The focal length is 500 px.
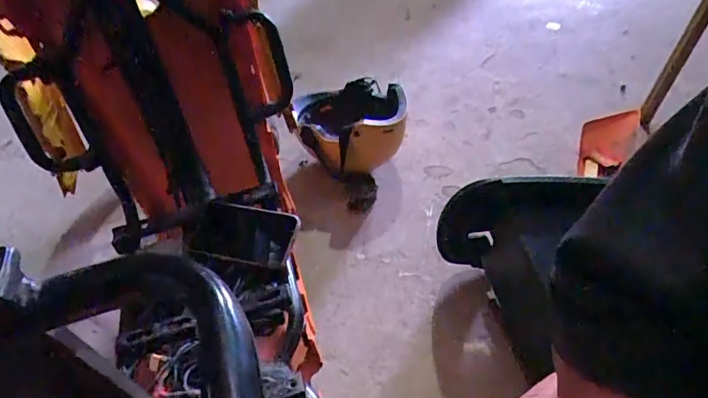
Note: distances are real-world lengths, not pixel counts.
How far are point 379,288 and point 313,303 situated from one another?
0.118 m

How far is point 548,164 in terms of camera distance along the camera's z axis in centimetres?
105.4

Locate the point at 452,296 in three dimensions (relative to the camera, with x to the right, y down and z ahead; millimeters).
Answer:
(168, 167, 850)

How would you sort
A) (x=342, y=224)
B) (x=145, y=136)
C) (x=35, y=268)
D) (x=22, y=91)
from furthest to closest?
1. (x=35, y=268)
2. (x=342, y=224)
3. (x=145, y=136)
4. (x=22, y=91)

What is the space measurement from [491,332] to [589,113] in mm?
666

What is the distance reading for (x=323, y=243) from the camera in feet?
3.124

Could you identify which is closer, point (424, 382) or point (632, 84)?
point (424, 382)

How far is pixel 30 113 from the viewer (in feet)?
2.172

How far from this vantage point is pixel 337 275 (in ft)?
2.901

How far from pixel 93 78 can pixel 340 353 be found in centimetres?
53.2

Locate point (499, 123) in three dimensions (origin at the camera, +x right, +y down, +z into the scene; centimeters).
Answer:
(33.8, -17.6, 115.3)

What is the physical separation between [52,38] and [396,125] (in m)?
0.554

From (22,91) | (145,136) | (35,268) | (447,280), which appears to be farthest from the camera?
(35,268)

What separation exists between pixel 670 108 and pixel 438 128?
510 mm

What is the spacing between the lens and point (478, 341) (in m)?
0.788

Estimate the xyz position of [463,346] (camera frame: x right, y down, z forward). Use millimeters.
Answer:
(173, 232, 783)

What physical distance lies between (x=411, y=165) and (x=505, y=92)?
0.342 meters

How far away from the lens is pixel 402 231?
3.064 feet

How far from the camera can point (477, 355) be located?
0.773 metres

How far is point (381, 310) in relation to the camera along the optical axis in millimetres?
841

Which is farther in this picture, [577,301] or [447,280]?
[447,280]

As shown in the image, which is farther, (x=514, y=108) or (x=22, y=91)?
(x=514, y=108)

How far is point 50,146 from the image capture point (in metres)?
0.687
